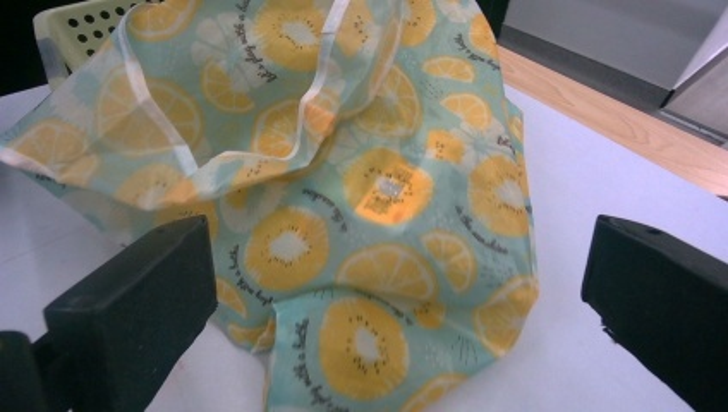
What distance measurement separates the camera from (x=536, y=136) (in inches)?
13.59

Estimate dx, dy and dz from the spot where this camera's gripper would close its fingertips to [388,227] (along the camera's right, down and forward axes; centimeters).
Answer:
(0.4, 0.4, 7.5)

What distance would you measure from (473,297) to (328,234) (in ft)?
0.261

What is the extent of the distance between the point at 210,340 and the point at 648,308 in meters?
0.227

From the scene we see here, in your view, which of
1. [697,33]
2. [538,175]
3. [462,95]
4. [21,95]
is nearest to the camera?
[462,95]

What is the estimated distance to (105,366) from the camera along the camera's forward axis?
0.055 m

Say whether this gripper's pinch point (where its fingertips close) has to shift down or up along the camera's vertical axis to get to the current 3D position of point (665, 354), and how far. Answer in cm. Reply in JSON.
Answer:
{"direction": "down", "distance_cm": 2.1}

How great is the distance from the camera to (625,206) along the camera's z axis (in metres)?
0.289

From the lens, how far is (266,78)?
0.656 ft

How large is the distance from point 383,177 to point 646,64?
5.284 ft

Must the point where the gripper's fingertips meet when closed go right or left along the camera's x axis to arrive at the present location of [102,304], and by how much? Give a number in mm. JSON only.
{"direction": "left", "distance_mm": 47}

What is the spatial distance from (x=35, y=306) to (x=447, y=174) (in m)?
0.282

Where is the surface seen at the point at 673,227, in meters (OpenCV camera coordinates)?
(0.232, 0.016, 0.276)

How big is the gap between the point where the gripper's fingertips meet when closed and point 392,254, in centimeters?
7.4

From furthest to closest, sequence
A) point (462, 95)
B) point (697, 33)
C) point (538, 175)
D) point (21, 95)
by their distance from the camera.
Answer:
point (697, 33) > point (21, 95) > point (538, 175) > point (462, 95)

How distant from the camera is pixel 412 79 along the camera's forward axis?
23.4 cm

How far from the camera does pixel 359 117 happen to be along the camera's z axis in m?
0.214

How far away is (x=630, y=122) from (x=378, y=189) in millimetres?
336

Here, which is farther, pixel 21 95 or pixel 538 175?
pixel 21 95

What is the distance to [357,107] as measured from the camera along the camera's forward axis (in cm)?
20.6

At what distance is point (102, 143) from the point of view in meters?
0.189

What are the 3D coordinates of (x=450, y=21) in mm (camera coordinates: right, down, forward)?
(60, -127, 257)

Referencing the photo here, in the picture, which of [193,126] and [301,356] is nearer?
[301,356]

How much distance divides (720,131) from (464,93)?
1559 millimetres

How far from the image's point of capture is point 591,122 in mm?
386

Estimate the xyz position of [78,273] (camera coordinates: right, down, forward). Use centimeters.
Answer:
(-20.3, 4.9, 26.4)

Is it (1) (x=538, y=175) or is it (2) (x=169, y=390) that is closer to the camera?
(2) (x=169, y=390)
